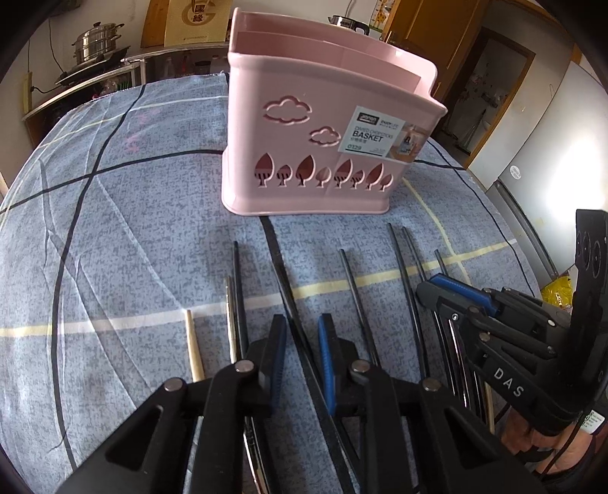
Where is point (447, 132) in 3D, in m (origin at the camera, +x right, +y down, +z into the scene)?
(2.135, -1.870, 2.512)

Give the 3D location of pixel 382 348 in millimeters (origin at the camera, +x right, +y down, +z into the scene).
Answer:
(50, 53, 130)

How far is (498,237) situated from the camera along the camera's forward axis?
0.239m

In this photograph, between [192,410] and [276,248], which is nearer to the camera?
[192,410]

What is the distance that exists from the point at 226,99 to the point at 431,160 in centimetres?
31.9

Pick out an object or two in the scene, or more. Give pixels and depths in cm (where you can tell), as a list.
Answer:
- black chopstick (288,300): 13.4 cm
- blue-grey checked tablecloth (125,235): 12.9 cm
- steel steamer pot (97,41)
- fridge (551,159)

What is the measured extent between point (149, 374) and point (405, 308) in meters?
0.164

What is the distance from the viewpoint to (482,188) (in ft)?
6.578

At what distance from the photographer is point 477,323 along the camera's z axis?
0.101 metres

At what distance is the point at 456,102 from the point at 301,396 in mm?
3614

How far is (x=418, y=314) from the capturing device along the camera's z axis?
14.9cm

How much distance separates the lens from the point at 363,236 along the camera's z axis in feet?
0.572

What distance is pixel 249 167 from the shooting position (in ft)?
0.443

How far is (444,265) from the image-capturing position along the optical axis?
0.178m

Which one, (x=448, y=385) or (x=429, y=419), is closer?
(x=429, y=419)

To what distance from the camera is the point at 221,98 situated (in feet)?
0.858

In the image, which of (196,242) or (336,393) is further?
(196,242)

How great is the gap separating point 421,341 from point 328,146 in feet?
0.458
